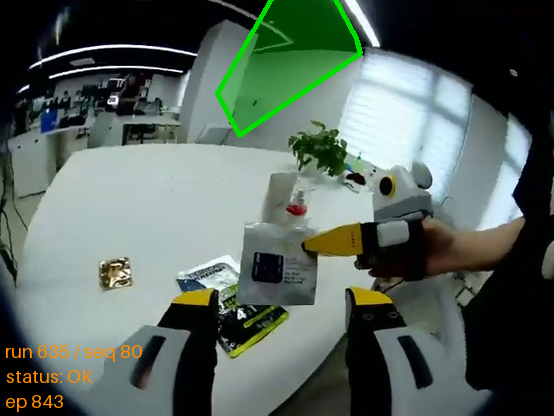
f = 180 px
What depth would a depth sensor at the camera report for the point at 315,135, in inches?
39.4
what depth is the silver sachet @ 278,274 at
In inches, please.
5.3
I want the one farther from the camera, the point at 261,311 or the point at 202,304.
point at 261,311
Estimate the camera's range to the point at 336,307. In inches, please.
11.5
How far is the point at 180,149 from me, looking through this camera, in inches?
33.6
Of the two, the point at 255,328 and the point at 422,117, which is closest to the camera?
point at 255,328
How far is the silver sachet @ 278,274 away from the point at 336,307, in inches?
9.1
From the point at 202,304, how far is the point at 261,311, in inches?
7.7
